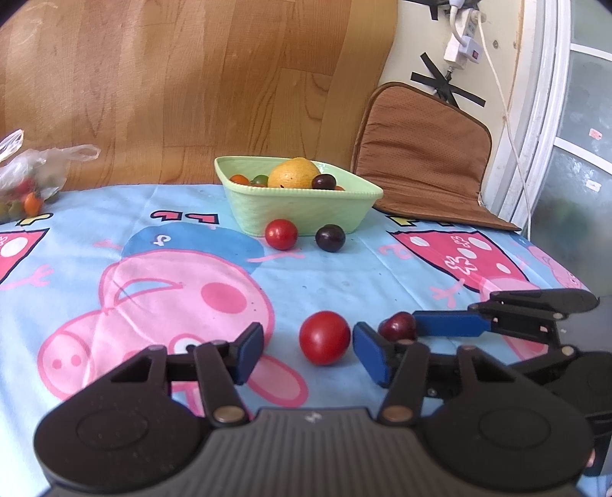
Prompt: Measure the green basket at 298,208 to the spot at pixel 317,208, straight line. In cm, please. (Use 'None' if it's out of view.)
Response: Approx. 1.8 cm

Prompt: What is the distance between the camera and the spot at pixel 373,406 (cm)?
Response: Approx. 13.4 cm

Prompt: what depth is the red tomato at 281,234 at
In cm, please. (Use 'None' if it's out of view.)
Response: Approx. 24.3 cm

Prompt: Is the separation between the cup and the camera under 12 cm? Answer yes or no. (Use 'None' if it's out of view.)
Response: None

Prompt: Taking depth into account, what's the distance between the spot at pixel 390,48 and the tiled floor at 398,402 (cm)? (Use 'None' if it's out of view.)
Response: None

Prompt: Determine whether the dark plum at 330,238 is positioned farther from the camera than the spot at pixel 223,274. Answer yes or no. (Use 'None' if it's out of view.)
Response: Yes

